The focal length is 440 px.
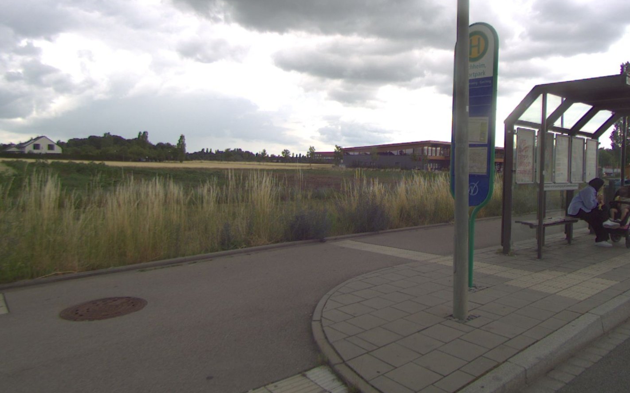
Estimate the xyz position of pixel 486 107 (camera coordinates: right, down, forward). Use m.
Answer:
(1.91, -0.96, 4.79)

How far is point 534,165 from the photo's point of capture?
7.19m

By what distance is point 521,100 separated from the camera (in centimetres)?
663

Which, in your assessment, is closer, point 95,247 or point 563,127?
point 95,247

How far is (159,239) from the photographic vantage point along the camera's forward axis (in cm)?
696

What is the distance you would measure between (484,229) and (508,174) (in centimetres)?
310

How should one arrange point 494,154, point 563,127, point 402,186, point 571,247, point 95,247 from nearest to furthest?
point 494,154
point 95,247
point 571,247
point 563,127
point 402,186

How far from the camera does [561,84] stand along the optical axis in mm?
6181

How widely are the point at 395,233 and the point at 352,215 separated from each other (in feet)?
3.18

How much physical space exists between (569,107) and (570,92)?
252mm

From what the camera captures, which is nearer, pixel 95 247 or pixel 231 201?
pixel 95 247

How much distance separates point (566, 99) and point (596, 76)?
4.76 ft

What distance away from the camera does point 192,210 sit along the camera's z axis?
46.2 ft

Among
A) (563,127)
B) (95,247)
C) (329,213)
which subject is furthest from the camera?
(329,213)

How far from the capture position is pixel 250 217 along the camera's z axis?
822 centimetres

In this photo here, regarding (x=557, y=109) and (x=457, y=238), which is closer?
(x=557, y=109)

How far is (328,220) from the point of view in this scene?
8292 mm

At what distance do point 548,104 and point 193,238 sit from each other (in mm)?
6102

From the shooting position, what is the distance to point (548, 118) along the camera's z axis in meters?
6.42

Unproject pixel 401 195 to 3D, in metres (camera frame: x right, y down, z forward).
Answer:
(2.02, -0.02, 10.21)

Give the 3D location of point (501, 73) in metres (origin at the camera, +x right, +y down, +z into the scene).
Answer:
(2.07, -1.31, 4.73)

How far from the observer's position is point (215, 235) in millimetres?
7884

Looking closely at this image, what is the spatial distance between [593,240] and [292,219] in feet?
18.2
